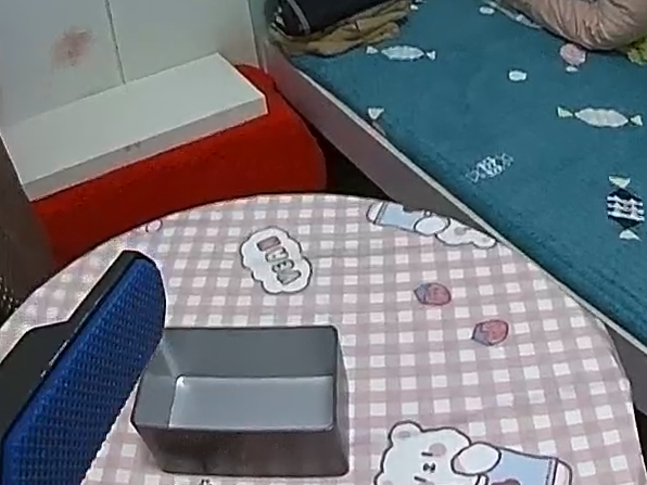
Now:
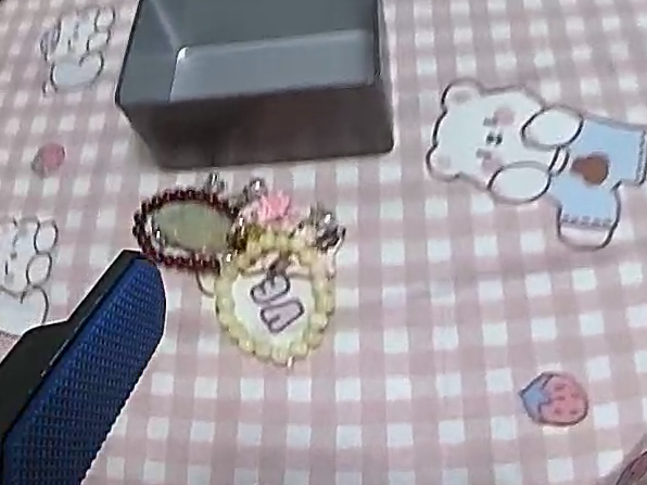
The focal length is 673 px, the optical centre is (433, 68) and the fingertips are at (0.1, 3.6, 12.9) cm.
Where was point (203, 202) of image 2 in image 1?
out of view
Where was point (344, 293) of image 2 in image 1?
out of view
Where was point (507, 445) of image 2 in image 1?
out of view
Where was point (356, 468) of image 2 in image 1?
out of view
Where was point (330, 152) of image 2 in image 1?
[298, 472]
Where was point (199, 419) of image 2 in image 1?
out of view
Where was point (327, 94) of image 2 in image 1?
[295, 434]
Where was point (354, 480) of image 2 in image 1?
out of view
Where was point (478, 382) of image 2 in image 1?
out of view
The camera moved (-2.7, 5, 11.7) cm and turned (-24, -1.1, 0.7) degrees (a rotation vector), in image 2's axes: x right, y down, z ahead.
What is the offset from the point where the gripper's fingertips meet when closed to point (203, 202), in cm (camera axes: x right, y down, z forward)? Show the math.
In image 1: out of view, so can't triangulate
Estimated depth ≈ 35.7 cm
Right of the camera ≈ -12.9 cm
Down from the camera ≈ 7.5 cm
Offset = (right, down, depth) - fingertips = (-12.9, 7.5, 35.7) - (0.1, 3.6, 12.9) = (-13.0, 3.9, 22.8) cm
Between the fingers? no
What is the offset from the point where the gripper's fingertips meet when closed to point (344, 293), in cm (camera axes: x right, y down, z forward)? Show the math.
In image 1: out of view, so can't triangulate
Estimated depth ≈ 32.7 cm
Right of the camera ≈ -4.5 cm
Down from the camera ≈ 11.4 cm
Offset = (right, down, depth) - fingertips = (-4.5, 11.4, 32.7) - (0.1, 3.6, 12.9) = (-4.6, 7.8, 19.8) cm
Between the fingers? no
